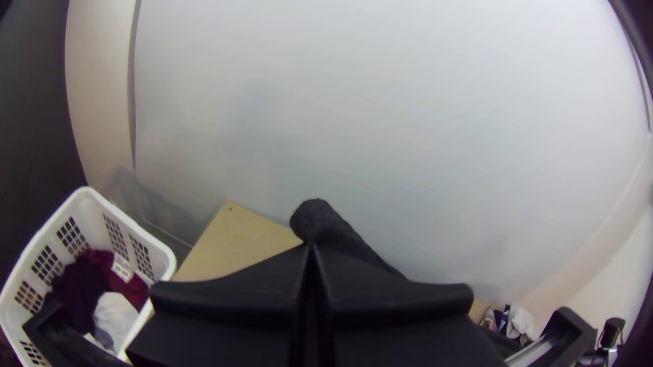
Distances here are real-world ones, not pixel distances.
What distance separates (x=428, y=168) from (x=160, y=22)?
698 millimetres

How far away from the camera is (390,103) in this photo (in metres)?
0.398

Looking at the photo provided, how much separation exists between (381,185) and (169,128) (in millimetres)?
556

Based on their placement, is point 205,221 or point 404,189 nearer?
point 404,189

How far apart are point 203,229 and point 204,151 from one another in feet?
1.060

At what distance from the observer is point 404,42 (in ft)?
1.065

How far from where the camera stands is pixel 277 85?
0.418m

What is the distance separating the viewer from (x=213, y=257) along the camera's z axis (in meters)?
0.494

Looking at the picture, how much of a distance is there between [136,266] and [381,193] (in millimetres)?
749

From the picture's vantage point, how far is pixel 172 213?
742mm

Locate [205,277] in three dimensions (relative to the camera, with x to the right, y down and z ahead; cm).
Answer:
(-22.9, 19.6, 45.0)

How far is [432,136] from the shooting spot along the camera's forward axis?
416 mm

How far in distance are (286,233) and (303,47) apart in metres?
0.455

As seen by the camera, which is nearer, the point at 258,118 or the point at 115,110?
the point at 258,118

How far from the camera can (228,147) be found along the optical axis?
0.526m

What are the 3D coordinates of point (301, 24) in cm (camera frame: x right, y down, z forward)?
(-1.5, -28.7, 34.0)

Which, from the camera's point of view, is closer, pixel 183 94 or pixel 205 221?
pixel 183 94

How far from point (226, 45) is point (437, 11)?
15.74 inches

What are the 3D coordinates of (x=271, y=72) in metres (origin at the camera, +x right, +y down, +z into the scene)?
(-0.073, -0.220, 0.404)

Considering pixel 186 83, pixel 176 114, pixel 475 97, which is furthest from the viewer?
pixel 176 114

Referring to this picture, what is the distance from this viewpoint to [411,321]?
39mm

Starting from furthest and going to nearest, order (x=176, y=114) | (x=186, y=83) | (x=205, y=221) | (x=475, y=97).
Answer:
(x=205, y=221)
(x=176, y=114)
(x=186, y=83)
(x=475, y=97)

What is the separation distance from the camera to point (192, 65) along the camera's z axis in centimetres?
41.4
